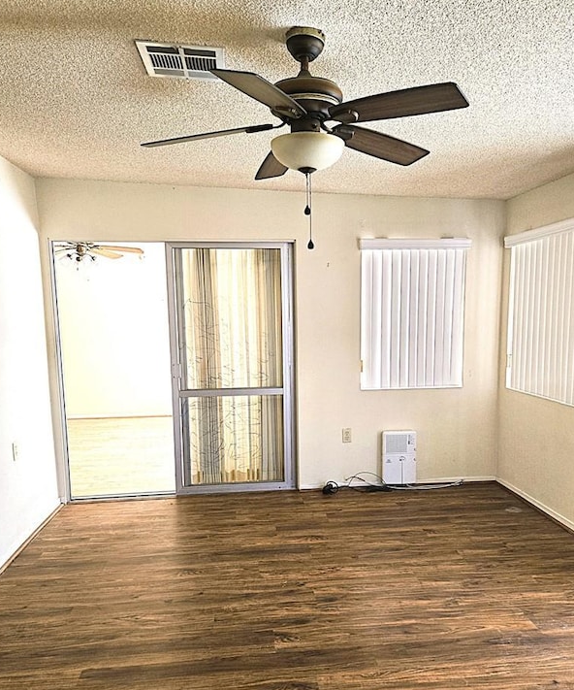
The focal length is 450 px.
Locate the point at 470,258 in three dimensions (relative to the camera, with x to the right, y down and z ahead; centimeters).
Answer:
(160, -75, 388)

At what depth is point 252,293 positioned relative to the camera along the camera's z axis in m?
3.85

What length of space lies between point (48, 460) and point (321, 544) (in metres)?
2.22

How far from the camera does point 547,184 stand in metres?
3.33

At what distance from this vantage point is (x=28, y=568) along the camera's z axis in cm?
283

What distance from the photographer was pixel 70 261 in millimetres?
6326

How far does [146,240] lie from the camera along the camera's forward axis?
368 centimetres

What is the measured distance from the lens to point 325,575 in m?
2.65

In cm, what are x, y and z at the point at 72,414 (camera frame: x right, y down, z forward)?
(-310, 101, 658)

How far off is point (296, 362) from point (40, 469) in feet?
6.99

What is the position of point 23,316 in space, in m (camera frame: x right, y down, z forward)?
(-1.88, -0.20, 3.25)

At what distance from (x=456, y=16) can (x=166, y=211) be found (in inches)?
104

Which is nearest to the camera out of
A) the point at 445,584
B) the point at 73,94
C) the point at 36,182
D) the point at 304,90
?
the point at 304,90

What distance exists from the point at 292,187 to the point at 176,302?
1335mm

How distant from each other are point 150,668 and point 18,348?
2.20 meters

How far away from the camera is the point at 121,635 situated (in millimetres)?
2219

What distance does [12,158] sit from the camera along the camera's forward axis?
3014 millimetres

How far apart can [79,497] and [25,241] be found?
212 centimetres

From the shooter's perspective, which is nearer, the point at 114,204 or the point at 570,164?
the point at 570,164

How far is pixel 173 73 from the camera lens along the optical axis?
1831 mm

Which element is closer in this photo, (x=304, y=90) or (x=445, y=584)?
(x=304, y=90)

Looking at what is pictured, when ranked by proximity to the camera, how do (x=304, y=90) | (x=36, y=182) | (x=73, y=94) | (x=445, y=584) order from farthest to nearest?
(x=36, y=182) → (x=445, y=584) → (x=73, y=94) → (x=304, y=90)

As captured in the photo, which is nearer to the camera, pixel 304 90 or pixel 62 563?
pixel 304 90
